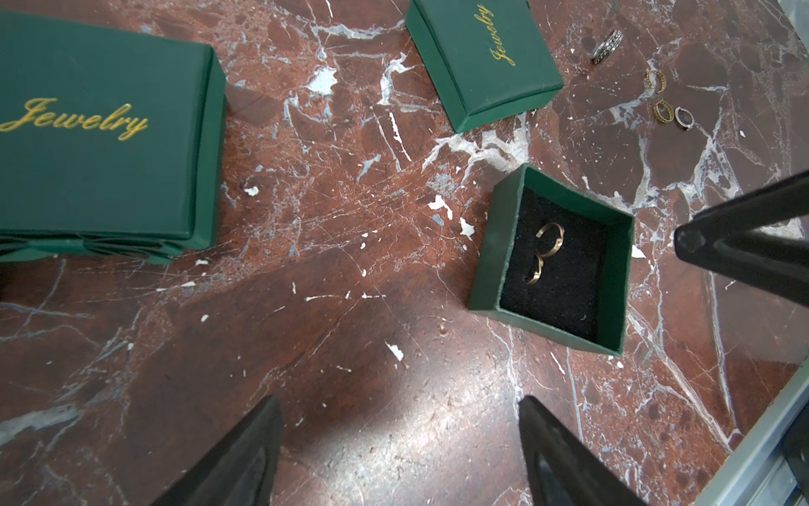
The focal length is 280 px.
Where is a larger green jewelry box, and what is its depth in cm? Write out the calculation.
Position in the image: (113, 99)
Endpoints: (110, 254), (113, 29)
Apparent span = √((113 − 110)² + (254 − 29)²) = 225 px
Actual span ≈ 8.8 cm
Distance from the camera = focal length × actual span / apparent span = 280 × 8.8 / 225 = 11.0 cm
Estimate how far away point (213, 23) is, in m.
0.165
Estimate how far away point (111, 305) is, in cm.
13.0
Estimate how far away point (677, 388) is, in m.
0.202
